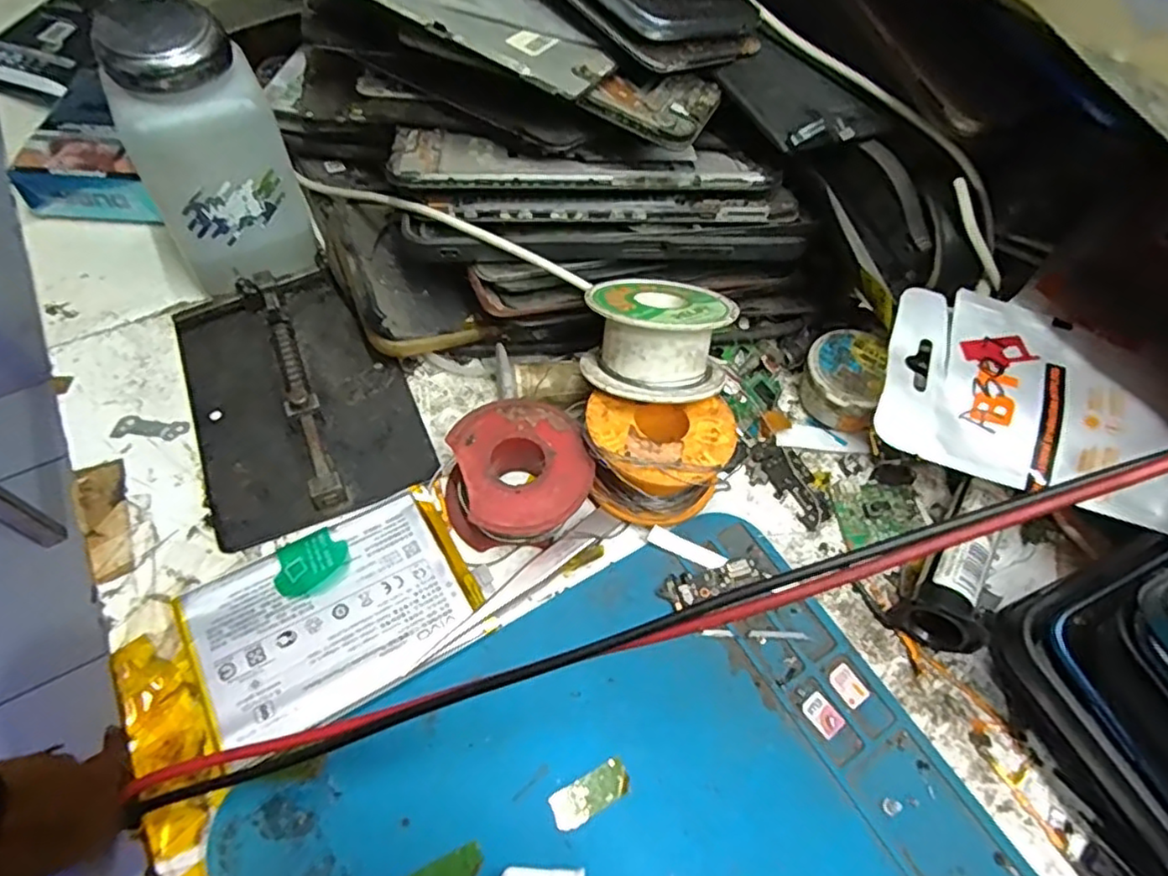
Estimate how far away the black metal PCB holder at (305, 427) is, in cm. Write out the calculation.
Edge pixels: (247, 281), (334, 518)
True size: about 9.9 cm
Size in the image = sqrt((334 - 247)^2 + (518 - 281)^2) = 252 px
Focal length: about 660 px
Distance = focal length * true size / size in the image = 660 * 9.9 / 252 = 25.9 cm
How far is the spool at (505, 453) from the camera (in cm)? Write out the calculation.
Edge pixels: (518, 399), (518, 545)
True size: about 5.2 cm
Size in the image = 545 - 399 = 146 px
Distance = focal length * true size / size in the image = 660 * 5.2 / 146 = 23.5 cm
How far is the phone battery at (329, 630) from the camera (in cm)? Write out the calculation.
Edge pixels: (203, 690), (456, 574)
True size: about 9.0 cm
Size in the image = sqrt((456 - 203)^2 + (690 - 574)^2) = 278 px
Distance = focal length * true size / size in the image = 660 * 9.0 / 278 = 21.4 cm
